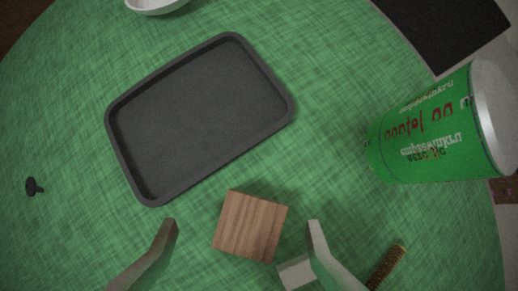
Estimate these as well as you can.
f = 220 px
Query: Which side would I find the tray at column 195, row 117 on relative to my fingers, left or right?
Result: left
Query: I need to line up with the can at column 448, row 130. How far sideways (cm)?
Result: right 10.6 centimetres
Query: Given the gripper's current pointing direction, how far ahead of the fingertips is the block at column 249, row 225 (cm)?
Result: 0.9 centimetres
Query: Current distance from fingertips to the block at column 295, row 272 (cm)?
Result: 7.0 centimetres
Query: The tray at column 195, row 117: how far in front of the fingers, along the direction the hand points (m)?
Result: 0.085 metres
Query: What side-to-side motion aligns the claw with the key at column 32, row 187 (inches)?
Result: left 9.8 inches
